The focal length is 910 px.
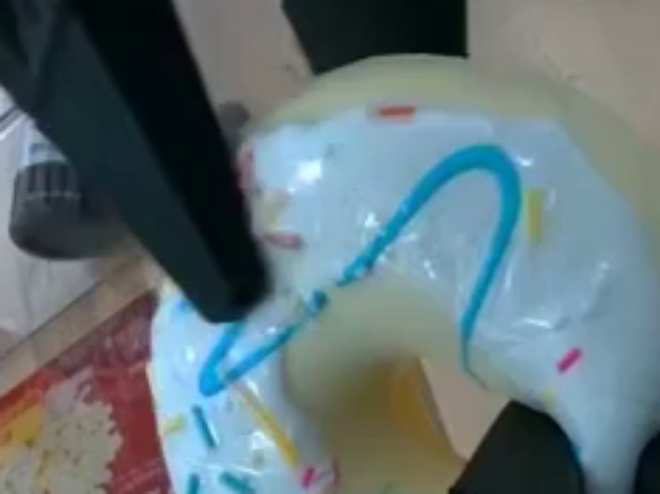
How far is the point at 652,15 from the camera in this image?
10.83 inches

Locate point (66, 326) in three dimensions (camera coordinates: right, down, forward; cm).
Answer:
(-9.6, 3.0, 36.6)

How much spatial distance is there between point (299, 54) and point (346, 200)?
272 mm

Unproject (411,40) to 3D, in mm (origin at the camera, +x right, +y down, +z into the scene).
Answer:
(11, -27, 121)

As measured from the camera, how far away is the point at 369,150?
0.09 m

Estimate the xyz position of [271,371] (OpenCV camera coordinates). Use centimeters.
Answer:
(-0.6, 1.4, 10.2)

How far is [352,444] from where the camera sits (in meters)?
0.11

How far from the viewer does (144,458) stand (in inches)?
11.53

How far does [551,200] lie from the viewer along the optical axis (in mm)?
82

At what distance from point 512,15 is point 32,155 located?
18.1cm

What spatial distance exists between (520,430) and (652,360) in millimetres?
15

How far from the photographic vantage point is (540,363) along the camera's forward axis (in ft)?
0.27

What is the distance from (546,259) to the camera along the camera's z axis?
0.08m

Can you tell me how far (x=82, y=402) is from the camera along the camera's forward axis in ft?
1.04

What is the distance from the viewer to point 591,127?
85 mm

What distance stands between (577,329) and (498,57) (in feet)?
0.78

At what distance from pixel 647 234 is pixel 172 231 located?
0.05 metres
